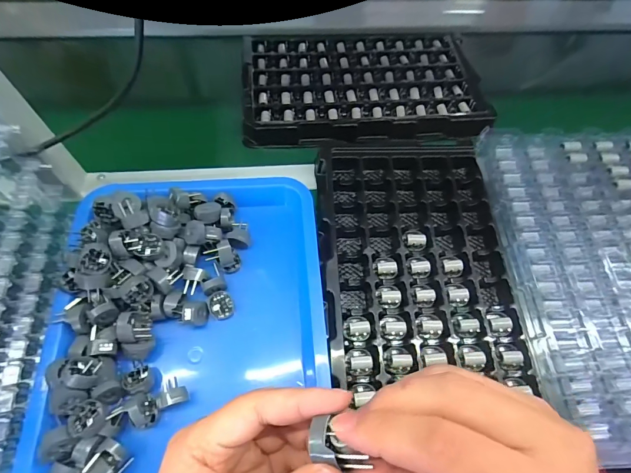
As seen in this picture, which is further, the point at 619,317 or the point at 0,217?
the point at 619,317

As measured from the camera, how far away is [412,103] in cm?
52.5

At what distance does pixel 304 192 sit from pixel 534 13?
55.09 inches

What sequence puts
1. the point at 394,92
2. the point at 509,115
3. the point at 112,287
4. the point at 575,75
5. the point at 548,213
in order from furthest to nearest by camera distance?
the point at 509,115 → the point at 575,75 → the point at 394,92 → the point at 548,213 → the point at 112,287

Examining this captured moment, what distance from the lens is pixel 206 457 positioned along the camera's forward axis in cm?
17.3

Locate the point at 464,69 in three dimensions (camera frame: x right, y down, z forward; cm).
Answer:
(23.3, -26.2, 55.7)

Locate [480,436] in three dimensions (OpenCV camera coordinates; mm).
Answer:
(67, 81, 144)

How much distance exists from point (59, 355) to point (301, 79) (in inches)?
18.16

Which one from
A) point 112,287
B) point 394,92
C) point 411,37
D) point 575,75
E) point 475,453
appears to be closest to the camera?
point 475,453

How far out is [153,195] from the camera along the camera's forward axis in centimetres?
39.6

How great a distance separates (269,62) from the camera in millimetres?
555

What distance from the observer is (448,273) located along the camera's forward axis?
39.7cm

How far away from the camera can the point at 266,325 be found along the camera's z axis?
381 millimetres

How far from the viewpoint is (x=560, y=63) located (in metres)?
1.30

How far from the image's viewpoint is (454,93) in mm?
539

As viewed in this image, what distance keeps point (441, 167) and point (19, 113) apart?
0.47 meters

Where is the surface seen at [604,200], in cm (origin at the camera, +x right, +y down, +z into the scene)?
(34.6, -4.3, 42.6)

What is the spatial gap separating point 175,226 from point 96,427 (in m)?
0.20

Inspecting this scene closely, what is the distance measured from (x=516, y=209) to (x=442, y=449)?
358 mm

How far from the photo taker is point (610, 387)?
0.33 m

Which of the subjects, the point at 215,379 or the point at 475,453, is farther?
the point at 215,379

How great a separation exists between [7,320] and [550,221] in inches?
21.64
